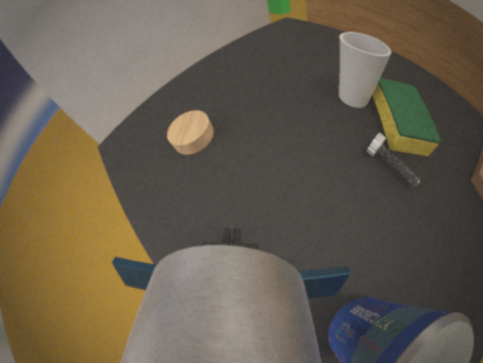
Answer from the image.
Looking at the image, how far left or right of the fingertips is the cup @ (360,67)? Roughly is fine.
15 cm right.
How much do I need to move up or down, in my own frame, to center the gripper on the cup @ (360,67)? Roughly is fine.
14 cm up.
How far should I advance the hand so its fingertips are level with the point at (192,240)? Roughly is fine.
About 5 cm.
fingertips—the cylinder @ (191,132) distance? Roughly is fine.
About 16 cm.
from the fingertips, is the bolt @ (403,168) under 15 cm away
No.
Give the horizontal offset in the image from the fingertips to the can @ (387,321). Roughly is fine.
9 cm right.
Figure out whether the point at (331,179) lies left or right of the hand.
Right.
